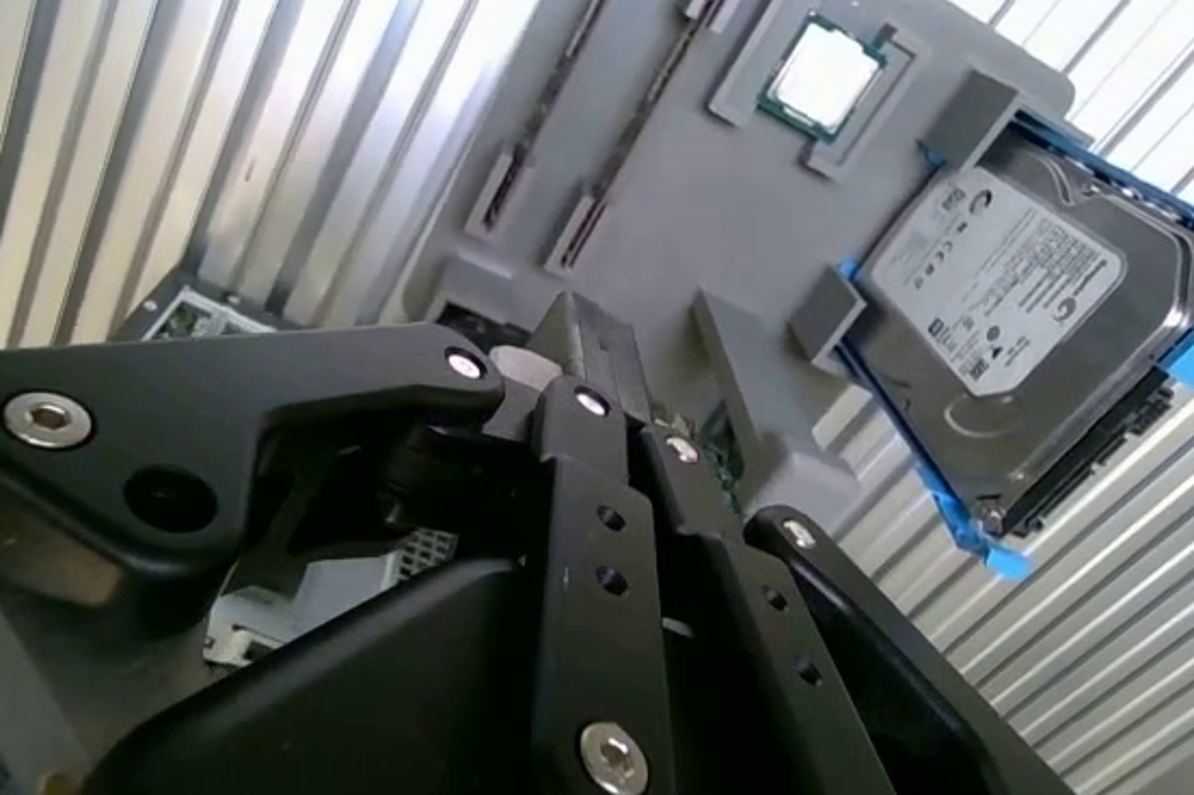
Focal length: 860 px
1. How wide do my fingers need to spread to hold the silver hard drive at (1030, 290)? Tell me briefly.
roughly 102 mm
